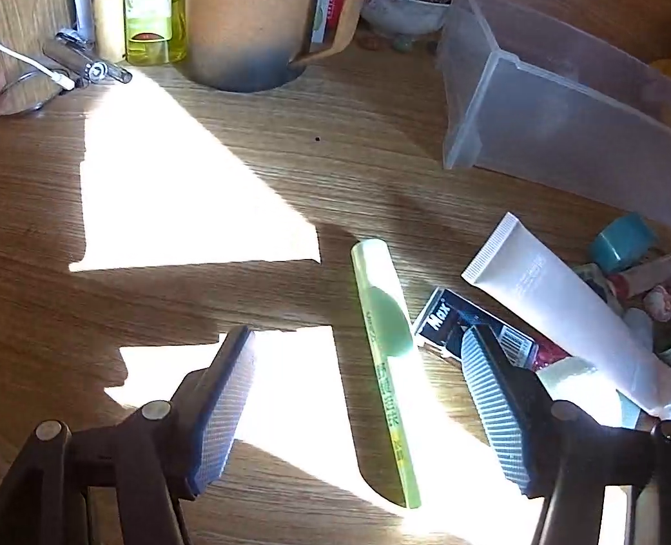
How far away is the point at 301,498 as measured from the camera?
116mm

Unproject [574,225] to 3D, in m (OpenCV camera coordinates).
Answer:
(0.145, -0.026, 0.208)

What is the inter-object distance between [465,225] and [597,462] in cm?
15.3

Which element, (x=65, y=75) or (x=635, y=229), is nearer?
(x=635, y=229)

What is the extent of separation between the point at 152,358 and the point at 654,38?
0.595 m

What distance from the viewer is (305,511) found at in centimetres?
11.3

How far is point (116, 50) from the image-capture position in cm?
23.3

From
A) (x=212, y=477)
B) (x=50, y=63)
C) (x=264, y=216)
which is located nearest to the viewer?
(x=212, y=477)

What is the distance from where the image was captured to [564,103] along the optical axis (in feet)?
0.553

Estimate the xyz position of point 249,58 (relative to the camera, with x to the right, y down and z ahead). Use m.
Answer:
(-0.054, -0.127, 0.210)

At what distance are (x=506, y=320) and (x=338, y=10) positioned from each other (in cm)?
26.8

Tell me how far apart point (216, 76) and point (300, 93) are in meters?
0.058

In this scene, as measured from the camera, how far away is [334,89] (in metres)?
0.252

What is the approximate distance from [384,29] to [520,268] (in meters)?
0.265

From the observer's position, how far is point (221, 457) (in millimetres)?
81

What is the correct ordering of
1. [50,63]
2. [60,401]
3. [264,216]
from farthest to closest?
1. [50,63]
2. [264,216]
3. [60,401]

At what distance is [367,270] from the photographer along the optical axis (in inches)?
6.04

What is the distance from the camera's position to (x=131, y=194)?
0.176 m

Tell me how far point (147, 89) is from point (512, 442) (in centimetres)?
27.6

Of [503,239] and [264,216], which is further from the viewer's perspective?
[264,216]

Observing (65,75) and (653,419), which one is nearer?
(653,419)

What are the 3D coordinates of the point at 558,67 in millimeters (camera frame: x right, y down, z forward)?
(201, -182, 282)

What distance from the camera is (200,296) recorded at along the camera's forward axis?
0.153m
